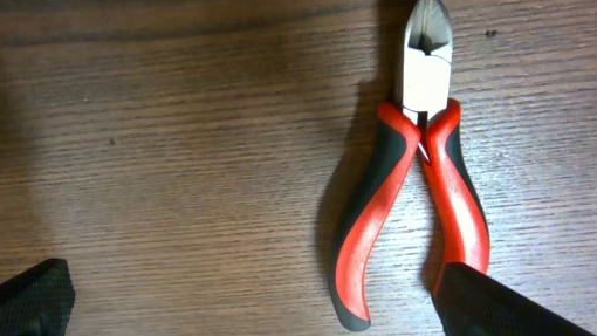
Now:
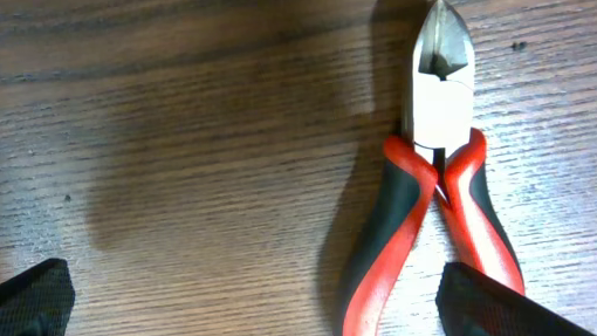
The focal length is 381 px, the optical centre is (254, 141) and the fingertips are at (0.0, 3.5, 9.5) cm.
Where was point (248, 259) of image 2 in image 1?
[259, 206]
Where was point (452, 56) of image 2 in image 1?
[436, 36]
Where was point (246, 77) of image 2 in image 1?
[269, 46]
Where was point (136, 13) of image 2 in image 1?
out of view
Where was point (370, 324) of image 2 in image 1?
[358, 271]
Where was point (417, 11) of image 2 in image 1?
out of view
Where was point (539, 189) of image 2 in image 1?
[505, 157]
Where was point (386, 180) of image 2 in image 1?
[379, 141]
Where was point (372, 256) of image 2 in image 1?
[363, 209]
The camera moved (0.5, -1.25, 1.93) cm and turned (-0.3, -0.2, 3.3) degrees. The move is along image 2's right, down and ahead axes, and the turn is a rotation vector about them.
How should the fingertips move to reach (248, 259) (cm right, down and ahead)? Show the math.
In image 1: (259, 206)
Lens distortion: small
With the camera's turn undone = (259, 206) rotated by (0.3, 0.2, -3.3) degrees = (264, 204)
Disparity in y = 204 - 259 = -55 px
Pixels from centre = 204 - 141 = 63 px
Depth = (focal length * move down - pixels from centre * move ahead) / disparity = (381 * (-1.25) - 63 * 1.93) / (-55) = (-476.25 - 121.59) / (-55) = -597.84 / (-55) = 10.9 cm
Right of the camera = (x - centre x) * depth / focal length = (248 - 254) * 10.9 / 381 = -0.2 cm
Down from the camera = (y - centre y) * depth / focal length = (259 - 141) * 10.9 / 381 = 3.4 cm
From the fingertips = (right, down, depth) - fingertips = (-0.2, 3.4, 10.9) - (0.0, 3.5, 9.5) = (-0.2, -0.1, 1.4) cm
Would closing now pinch that exact spot? maybe
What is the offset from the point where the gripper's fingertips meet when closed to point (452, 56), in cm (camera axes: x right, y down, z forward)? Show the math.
In image 1: (436, 36)
Lens distortion: small
With the camera's turn undone = (436, 36) rotated by (0.3, 0.2, -3.3) degrees = (431, 23)
Disparity in y = 23 - 56 = -33 px
Pixels from centre = 23 - 141 = -118 px
Depth = (focal length * move down - pixels from centre * move ahead) / disparity = (381 * (-1.25) - (-118) * 1.93) / (-33) = (-476.25 - (-227.74)) / (-33) = -248.51 / (-33) = 7.5 cm
Right of the camera = (x - centre x) * depth / focal length = (452 - 254) * 7.5 / 381 = 3.9 cm
Down from the camera = (y - centre y) * depth / focal length = (56 - 141) * 7.5 / 381 = -1.7 cm
From the fingertips = (right, down, depth) - fingertips = (3.9, -1.7, 7.5) - (0.0, 3.5, 9.5) = (3.9, -5.2, -2.0) cm
Would closing now pinch that exact spot? no
